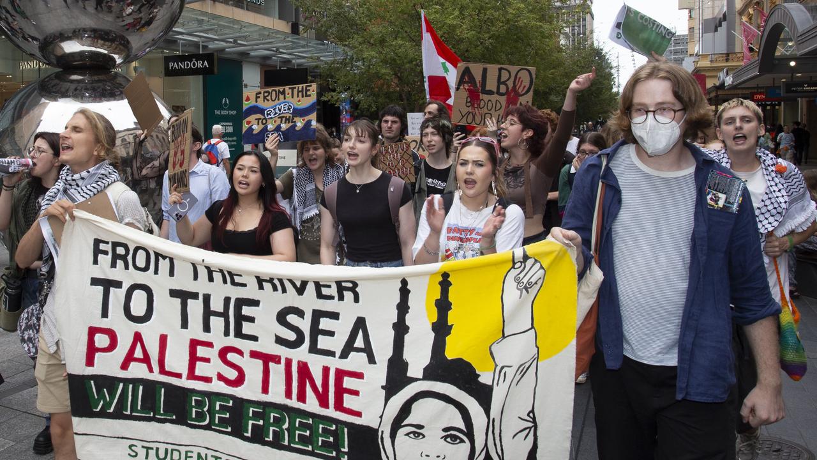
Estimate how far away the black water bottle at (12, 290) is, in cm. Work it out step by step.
Edges: (10, 275), (10, 312)
Physical size ≈ 21.7 cm
Size in the image = 312 − 275 = 37 px
Focal length ≈ 700 px
Distance from the camera = focal length × physical size / size in the image = 700 × 21.7 / 37 = 410.5 cm
